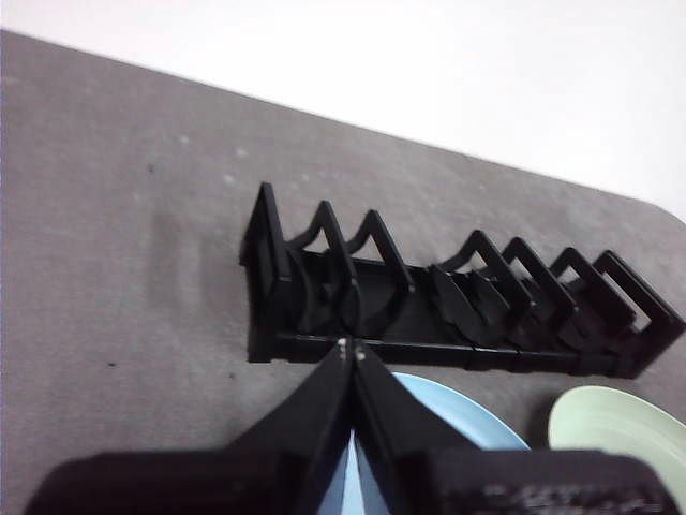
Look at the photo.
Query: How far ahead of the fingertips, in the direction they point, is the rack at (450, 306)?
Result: Around 299mm forward.
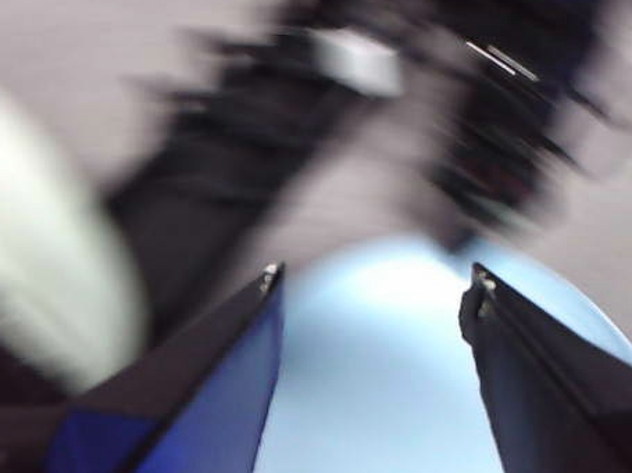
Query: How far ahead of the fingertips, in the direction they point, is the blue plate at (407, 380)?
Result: Around 177mm forward.
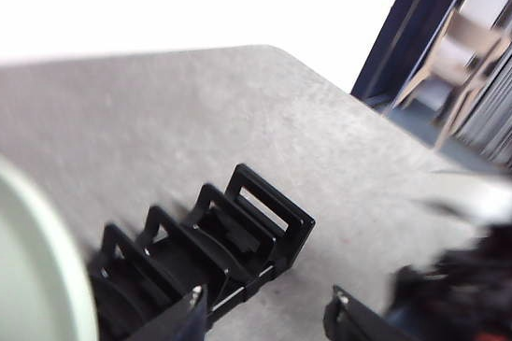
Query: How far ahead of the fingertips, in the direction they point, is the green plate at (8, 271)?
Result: Around 127mm forward.
